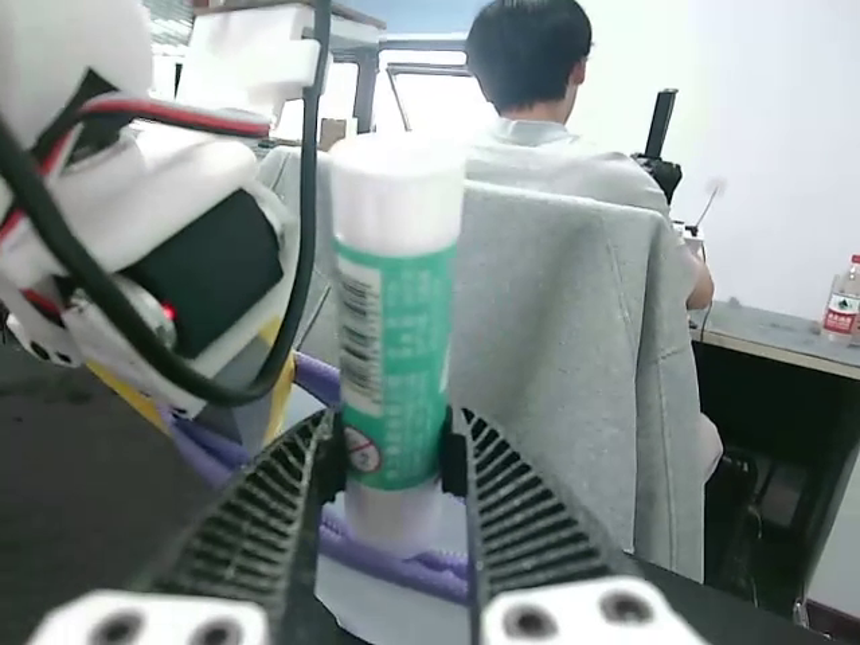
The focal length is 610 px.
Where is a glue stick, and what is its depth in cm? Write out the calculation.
Location: (394, 336)
Edges: (340, 345), (448, 345)
Size in the image = 448 - 340 = 108 px
Physical size ≈ 2.0 cm
Depth = focal length · physical size / size in the image = 610 · 2.0 / 108 = 11.3 cm
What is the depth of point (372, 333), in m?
0.11
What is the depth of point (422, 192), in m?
0.10
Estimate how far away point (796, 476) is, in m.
1.36
